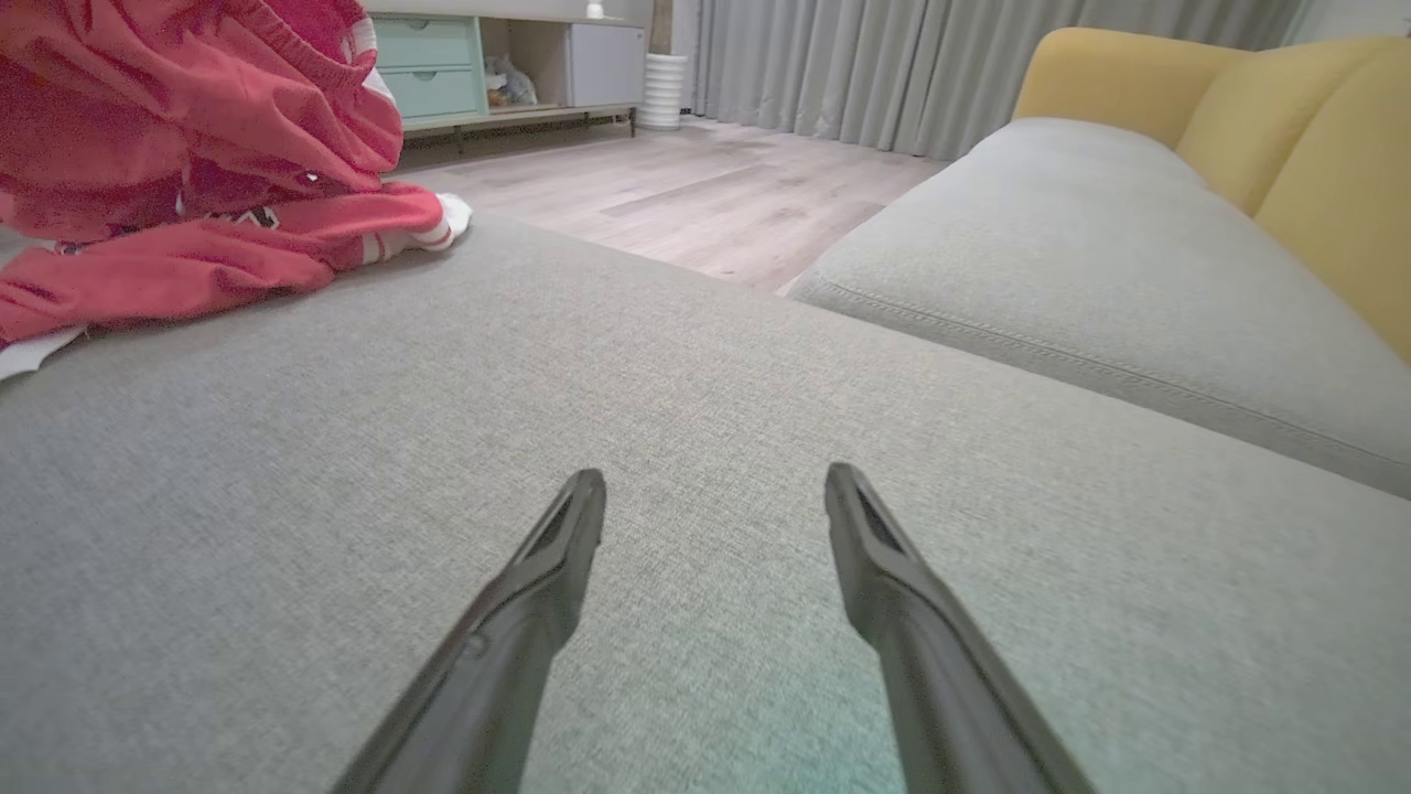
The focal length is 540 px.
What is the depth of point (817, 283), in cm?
51.4
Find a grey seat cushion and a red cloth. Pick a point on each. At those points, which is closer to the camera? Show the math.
Grey seat cushion: pixel (1065, 260), depth ≈ 50.0 cm
Red cloth: pixel (189, 268), depth ≈ 24.7 cm
Compare the depths: 24.7 < 50.0
Closer: red cloth
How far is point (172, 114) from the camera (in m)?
0.237
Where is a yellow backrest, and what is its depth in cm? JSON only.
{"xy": [1271, 89], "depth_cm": 119.5}
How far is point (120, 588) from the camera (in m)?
0.145
